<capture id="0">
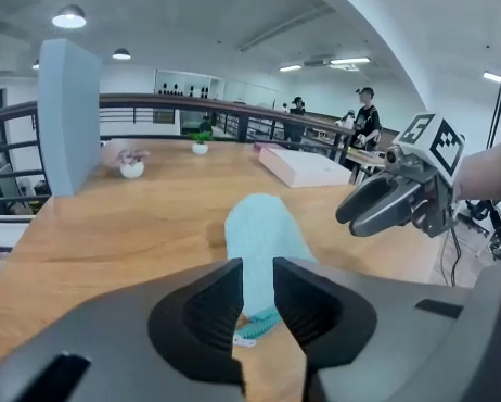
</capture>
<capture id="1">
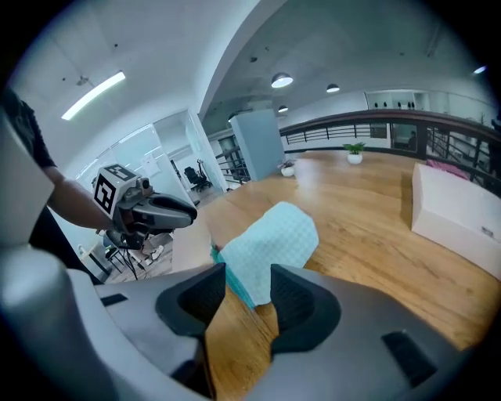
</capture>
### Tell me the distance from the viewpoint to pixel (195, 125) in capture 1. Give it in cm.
239.9

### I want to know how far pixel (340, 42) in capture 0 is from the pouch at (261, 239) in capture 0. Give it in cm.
527.9

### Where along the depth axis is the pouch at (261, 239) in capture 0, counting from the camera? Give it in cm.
24.6

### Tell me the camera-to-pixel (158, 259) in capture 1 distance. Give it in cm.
162.9

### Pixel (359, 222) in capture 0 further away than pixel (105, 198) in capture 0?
no

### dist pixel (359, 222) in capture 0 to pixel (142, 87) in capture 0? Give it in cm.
709.5

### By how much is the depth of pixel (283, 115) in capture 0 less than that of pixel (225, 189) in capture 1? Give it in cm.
215.4

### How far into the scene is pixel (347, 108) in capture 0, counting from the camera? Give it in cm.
439.3

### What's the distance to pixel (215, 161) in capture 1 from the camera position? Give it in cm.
287.3

